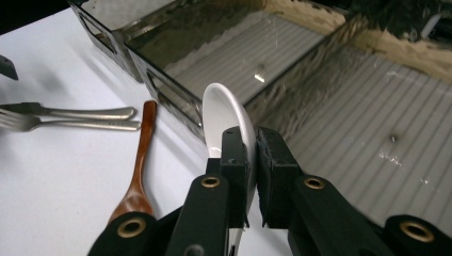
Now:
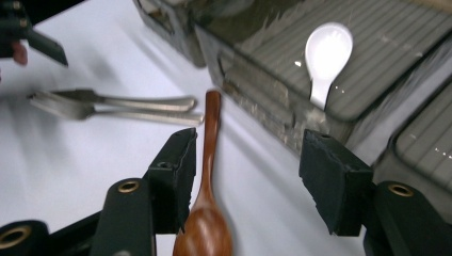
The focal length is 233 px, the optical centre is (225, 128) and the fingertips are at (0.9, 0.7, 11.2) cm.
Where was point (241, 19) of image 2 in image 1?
[173, 43]
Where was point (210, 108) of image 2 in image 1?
[146, 116]
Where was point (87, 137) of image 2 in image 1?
[33, 145]
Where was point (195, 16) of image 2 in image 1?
[128, 41]
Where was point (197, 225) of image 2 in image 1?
[125, 208]
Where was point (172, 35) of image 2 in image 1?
[115, 55]
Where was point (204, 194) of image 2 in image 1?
[134, 185]
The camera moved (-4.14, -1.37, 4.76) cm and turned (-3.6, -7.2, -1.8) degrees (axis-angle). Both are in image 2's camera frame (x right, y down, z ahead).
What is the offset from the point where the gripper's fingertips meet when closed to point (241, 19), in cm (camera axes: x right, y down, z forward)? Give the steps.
Match in image 1: (173, 43)
Lens distortion: small
Without the rotation = (173, 43) rotated by (3.6, 7.2, 1.8) degrees = (205, 27)
Shift in x = 205 - 241 = -36 px
Pixels from centre = 205 - 225 = -20 px
Depth = (focal length * move right - pixels from centre * move ahead) / shift = (233 * (-4.14) - (-20) * 4.76) / (-36) = (-964.62 - (-95.2)) / (-36) = -869.42 / (-36) = 24.2 cm
Right of the camera = (x - centre x) * depth / focal length = (241 - 225) * 24.2 / 233 = 1.7 cm
Down from the camera = (y - centre y) * depth / focal length = (19 - 128) * 24.2 / 233 = -11.3 cm
Offset = (right, down, depth) - fingertips = (1.7, -11.3, 24.2) - (0.9, 0.7, 11.2) = (0.8, -12.0, 13.0) cm
Is that point where the fingertips would close? no
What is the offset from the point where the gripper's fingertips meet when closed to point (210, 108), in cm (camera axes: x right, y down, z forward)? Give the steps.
Match in image 1: (146, 116)
Lens distortion: small
Without the rotation = (146, 116) rotated by (3.6, 7.2, 1.8) degrees = (178, 100)
Shift in x = 178 - 210 = -32 px
Pixels from centre = 178 - 225 = -47 px
Depth = (focal length * move right - pixels from centre * move ahead) / shift = (233 * (-4.14) - (-47) * 4.76) / (-32) = (-964.62 - (-223.72)) / (-32) = -740.9 / (-32) = 23.2 cm
Right of the camera = (x - centre x) * depth / focal length = (210 - 225) * 23.2 / 233 = -1.5 cm
Down from the camera = (y - centre y) * depth / focal length = (108 - 128) * 23.2 / 233 = -2.0 cm
Offset = (right, down, depth) - fingertips = (-1.5, -2.0, 23.2) - (0.9, 0.7, 11.2) = (-2.4, -2.7, 12.0) cm
Is that point where the fingertips would close? no
